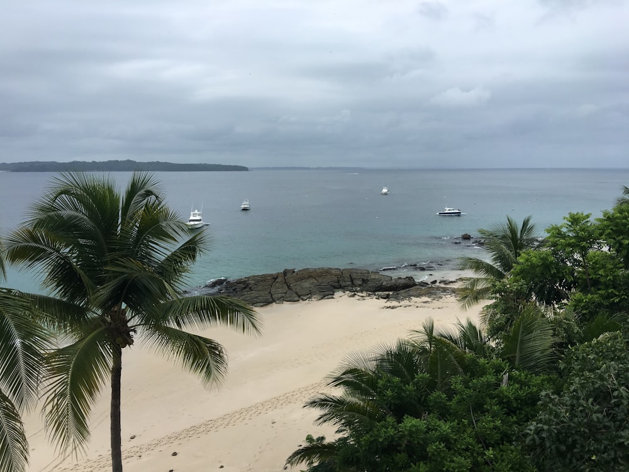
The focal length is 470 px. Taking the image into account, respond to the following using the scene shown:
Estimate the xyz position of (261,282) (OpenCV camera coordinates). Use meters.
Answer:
(-3.50, 3.12, 31.00)

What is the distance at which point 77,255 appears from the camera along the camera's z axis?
7.78 meters

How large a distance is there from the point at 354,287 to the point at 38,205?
937 inches

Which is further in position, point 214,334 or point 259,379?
point 214,334

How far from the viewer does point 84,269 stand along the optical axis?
784 centimetres

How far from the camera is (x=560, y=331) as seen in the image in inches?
343

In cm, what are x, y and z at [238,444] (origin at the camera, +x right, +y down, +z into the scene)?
(-194, 532, 1189)

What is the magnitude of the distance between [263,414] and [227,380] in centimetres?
359

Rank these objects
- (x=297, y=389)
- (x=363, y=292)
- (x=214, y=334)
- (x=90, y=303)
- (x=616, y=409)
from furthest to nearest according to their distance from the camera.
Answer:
(x=363, y=292), (x=214, y=334), (x=297, y=389), (x=90, y=303), (x=616, y=409)

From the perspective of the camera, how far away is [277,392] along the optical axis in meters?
15.6

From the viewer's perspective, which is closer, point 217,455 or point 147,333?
point 147,333

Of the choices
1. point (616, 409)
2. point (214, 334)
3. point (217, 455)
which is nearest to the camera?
point (616, 409)

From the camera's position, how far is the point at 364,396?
7539 millimetres

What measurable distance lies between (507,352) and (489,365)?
45.7 inches

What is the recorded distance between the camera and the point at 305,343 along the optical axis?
20531 millimetres

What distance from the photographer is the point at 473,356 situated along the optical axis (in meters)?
7.62

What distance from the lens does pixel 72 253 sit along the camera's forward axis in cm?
782

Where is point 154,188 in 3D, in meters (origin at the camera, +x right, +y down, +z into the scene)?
(-3.12, -0.92, 9.07)

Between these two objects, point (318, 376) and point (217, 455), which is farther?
point (318, 376)

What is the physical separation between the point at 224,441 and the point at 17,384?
7792 millimetres

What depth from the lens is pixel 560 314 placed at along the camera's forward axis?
31.2 feet

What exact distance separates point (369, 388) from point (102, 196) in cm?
544

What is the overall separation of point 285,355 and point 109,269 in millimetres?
12756
